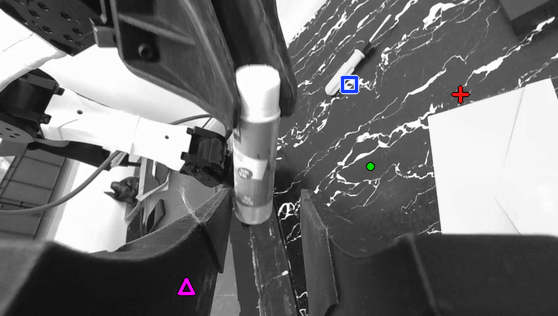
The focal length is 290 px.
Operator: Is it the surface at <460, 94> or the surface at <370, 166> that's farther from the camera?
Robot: The surface at <370, 166>
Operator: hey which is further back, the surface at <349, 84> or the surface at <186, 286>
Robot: The surface at <349, 84>
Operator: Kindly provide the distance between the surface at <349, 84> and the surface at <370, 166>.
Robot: 15.3 centimetres
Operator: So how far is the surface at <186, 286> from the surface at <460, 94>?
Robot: 35.7 centimetres
